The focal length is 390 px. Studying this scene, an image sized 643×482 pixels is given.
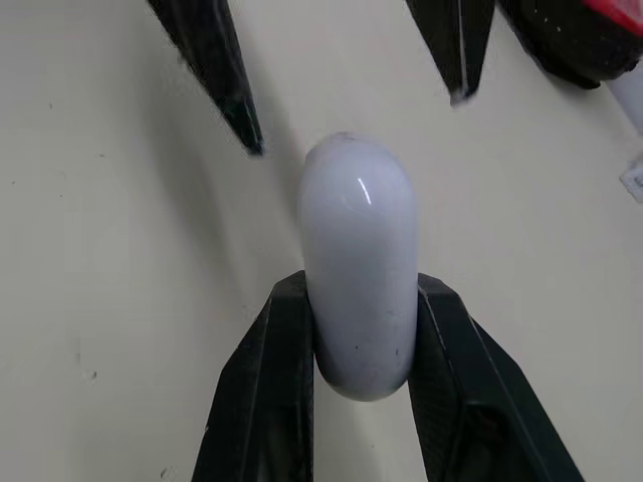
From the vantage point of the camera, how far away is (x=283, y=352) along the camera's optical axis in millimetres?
63

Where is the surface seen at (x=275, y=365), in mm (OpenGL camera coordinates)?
(-8, -19, -61)

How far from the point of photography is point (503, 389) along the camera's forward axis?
0.060 m

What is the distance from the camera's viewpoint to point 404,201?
66mm

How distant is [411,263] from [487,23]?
0.055 m

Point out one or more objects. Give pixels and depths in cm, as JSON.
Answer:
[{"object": "white earbud case", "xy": [360, 222], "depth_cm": 6.3}]

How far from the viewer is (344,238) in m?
0.064

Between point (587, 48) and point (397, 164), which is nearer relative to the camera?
point (397, 164)

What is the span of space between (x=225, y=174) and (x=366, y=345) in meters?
0.139

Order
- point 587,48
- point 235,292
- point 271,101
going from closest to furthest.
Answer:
point 235,292, point 271,101, point 587,48

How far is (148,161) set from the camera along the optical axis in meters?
0.171

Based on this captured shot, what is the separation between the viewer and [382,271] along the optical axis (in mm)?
65

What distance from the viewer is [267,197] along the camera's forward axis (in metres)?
0.192

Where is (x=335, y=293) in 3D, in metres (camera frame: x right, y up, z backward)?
(0.002, -0.009, -0.068)

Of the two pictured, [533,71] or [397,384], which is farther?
[533,71]

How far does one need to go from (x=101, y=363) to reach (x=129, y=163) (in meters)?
0.083

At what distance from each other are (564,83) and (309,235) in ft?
1.694

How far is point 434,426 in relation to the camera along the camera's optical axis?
0.065 meters
